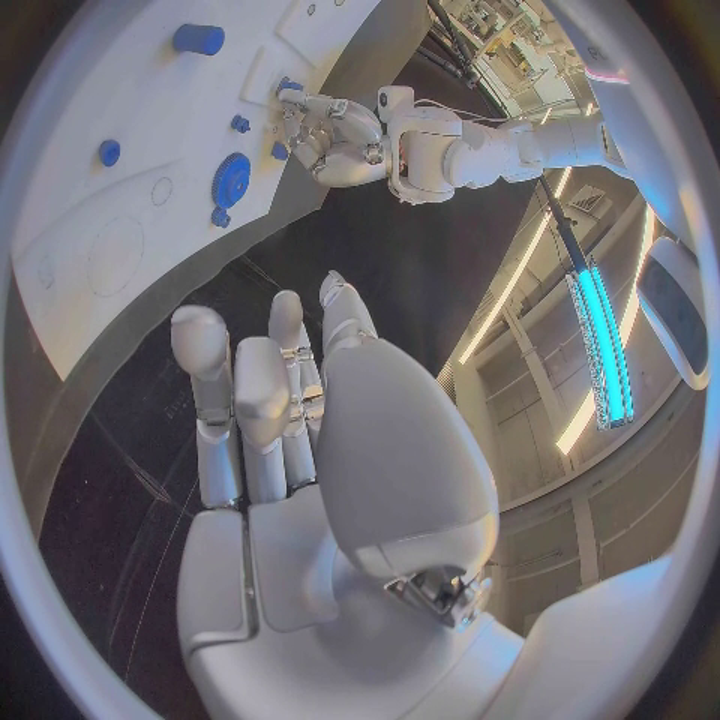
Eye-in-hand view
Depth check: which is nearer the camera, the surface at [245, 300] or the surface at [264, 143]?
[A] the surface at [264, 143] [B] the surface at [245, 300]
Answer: A
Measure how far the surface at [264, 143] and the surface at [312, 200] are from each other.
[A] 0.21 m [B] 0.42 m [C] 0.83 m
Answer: B
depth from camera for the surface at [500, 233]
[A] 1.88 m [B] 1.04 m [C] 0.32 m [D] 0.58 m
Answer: B
